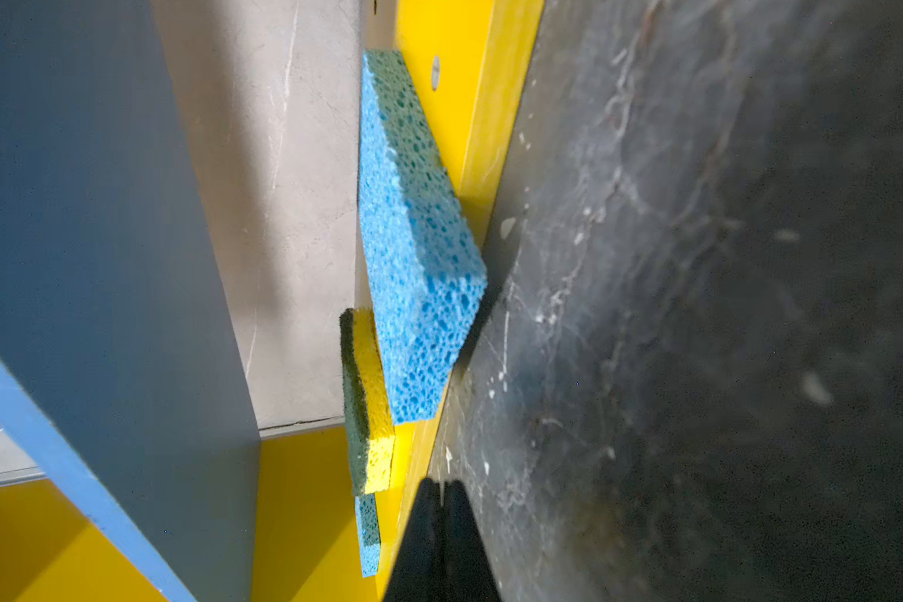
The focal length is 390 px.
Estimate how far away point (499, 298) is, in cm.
11.7
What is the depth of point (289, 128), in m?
0.44
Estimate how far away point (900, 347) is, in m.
0.04
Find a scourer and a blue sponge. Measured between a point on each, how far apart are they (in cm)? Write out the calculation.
Scourer: at (370, 431), depth ≈ 22.8 cm
Blue sponge: at (428, 278), depth ≈ 9.1 cm
Difference across the image ≈ 9.4 cm
Depth difference = 22.8 − 9.1 = 13.7 cm
Straight-line distance = √(difference across the image² + depth difference²) = √(9.4² + 13.7²) = 16.6 cm
